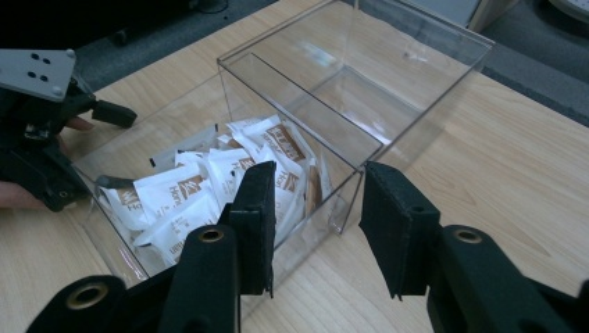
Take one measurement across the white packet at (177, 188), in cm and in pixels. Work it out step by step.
True span ≈ 4.7 cm
Endpoints: (142, 202), (203, 179)
Span in the image = √((203 - 142)² + (202 - 179)²) = 65 px
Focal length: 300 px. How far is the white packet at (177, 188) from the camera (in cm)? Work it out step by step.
Depth = focal length × true span / span in the image = 300 × 4.7 / 65 = 21.7 cm
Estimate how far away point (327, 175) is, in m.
0.261
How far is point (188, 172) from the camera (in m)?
0.245
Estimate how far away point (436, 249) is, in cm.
7.1
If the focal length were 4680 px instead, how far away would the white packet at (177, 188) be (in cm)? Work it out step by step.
Depth = focal length × true span / span in the image = 4680 × 4.7 / 65 = 338.4 cm
